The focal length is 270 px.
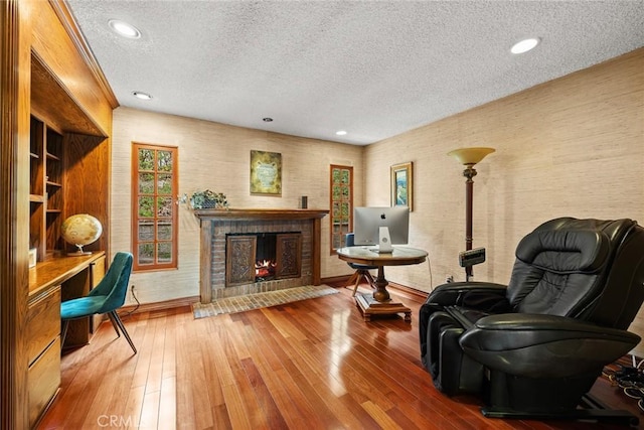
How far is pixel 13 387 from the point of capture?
4.03 feet

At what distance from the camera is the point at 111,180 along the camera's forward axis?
3209 millimetres

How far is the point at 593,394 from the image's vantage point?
1.89 meters

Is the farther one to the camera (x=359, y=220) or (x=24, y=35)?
(x=359, y=220)

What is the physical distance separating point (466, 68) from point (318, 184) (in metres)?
2.83

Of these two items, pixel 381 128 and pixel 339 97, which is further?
pixel 381 128

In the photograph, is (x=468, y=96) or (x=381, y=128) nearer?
(x=468, y=96)

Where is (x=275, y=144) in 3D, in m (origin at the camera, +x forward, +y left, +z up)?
(4.33, 0.76, 1.14)

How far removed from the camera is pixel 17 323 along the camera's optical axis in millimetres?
1256

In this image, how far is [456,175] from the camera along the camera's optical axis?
140 inches

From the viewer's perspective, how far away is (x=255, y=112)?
11.3ft

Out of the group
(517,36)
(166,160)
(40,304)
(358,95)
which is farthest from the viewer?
(166,160)

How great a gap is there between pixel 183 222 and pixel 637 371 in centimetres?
467

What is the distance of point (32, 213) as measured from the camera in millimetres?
2430

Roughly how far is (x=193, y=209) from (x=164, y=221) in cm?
38

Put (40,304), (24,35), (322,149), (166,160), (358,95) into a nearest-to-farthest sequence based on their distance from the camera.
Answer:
(24,35)
(40,304)
(358,95)
(166,160)
(322,149)

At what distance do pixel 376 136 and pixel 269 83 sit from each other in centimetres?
238

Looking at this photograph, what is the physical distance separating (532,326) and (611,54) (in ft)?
7.84

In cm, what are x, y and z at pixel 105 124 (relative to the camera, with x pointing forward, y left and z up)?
(292, 236, 99)

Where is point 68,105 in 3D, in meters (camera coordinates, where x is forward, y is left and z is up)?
(2.17, 2.05, 0.89)

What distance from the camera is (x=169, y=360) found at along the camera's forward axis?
89.4 inches

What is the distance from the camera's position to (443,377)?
69.9 inches

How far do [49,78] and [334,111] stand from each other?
102 inches
